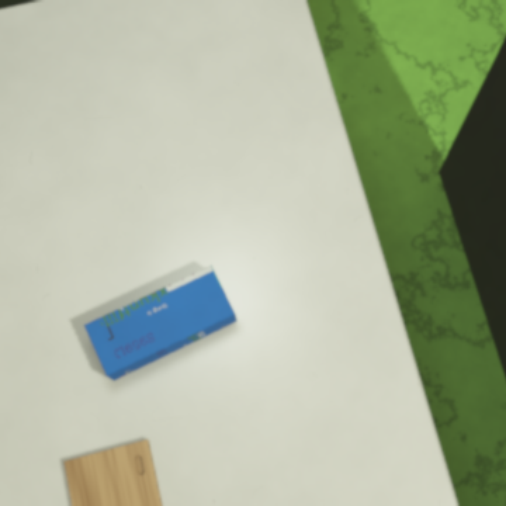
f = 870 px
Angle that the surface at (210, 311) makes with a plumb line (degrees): 90°
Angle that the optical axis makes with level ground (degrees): 75°
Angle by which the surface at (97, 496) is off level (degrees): 0°
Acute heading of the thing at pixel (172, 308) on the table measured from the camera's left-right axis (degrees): 26°
